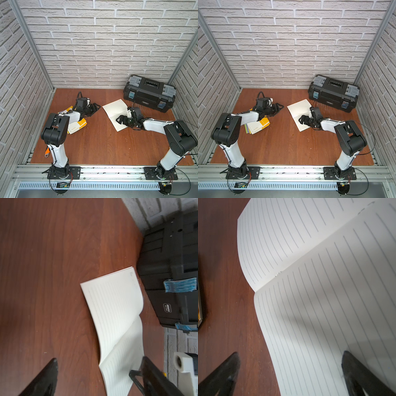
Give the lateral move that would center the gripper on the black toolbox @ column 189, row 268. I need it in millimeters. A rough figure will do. right by 206 mm
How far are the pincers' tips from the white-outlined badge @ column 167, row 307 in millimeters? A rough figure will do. 406 mm
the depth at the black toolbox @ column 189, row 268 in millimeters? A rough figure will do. 271 mm
